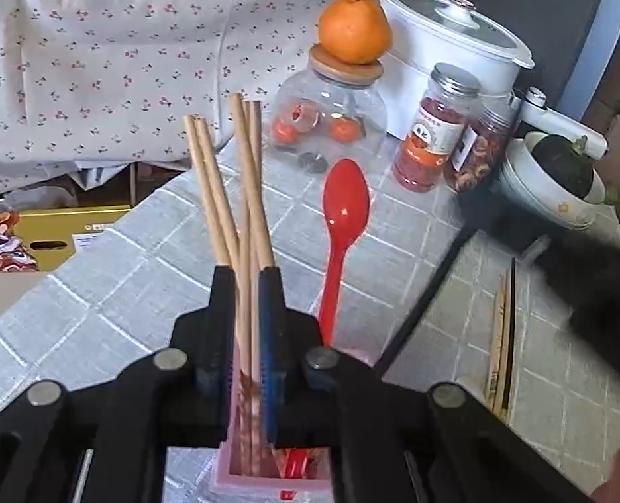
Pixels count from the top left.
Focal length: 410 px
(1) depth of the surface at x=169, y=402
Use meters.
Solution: I'd estimate 0.074 m.
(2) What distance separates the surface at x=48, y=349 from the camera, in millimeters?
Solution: That's 249 mm.
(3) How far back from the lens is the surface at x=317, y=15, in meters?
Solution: Somewhere near 0.587 m.
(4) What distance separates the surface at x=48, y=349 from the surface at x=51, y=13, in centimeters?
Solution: It comes to 39.8 cm.
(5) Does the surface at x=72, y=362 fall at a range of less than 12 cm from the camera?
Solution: no
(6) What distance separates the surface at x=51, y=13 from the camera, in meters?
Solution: Approximately 0.358 m.
